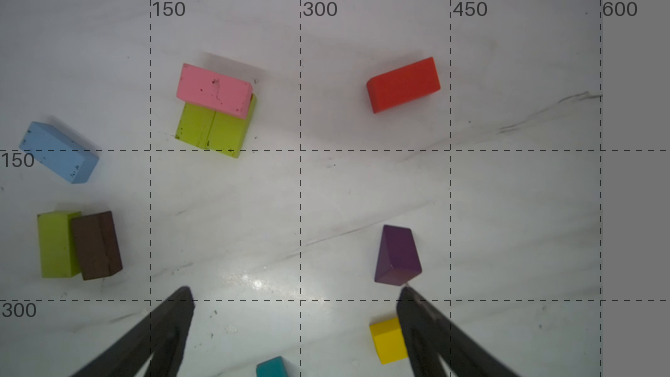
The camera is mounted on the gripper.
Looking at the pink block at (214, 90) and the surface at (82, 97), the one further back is the surface at (82, 97).
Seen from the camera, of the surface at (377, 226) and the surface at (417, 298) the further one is the surface at (377, 226).
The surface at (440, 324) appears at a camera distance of seven centimetres.
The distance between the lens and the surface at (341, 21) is twenty-one centimetres.
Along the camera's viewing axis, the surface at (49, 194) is twenty-two centimetres out.
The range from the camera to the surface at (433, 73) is twenty centimetres.
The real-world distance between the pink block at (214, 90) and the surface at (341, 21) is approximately fourteen centimetres.
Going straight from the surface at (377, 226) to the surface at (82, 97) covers thirty-three centimetres.
